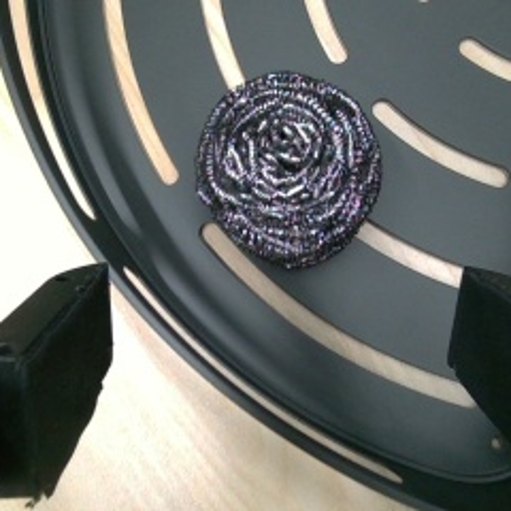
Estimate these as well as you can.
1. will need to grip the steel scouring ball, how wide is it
Width-wise, the steel scouring ball comes in at 2.3 in.
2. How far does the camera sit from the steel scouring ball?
The distance between the camera and the steel scouring ball comes out to 5.5 in.
